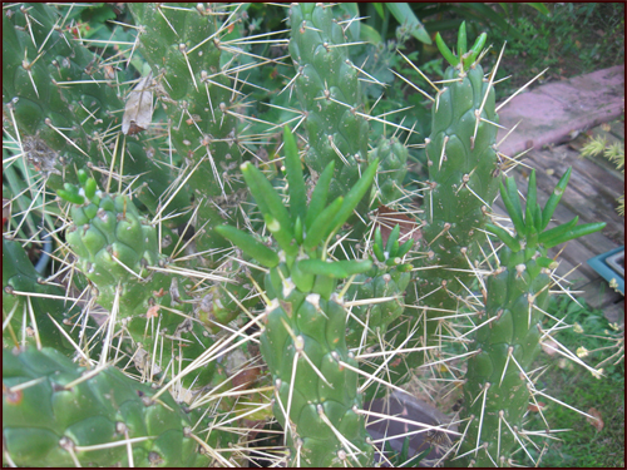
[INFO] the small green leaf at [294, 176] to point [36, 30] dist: 35.2 cm
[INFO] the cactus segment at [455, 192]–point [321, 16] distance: 21.6 cm
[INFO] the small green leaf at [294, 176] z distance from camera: 39.8 cm
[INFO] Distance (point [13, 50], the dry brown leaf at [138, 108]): 12.8 cm
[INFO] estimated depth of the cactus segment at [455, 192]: 61.3 cm
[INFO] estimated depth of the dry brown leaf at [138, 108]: 65.2 cm
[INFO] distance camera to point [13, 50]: 56.6 cm
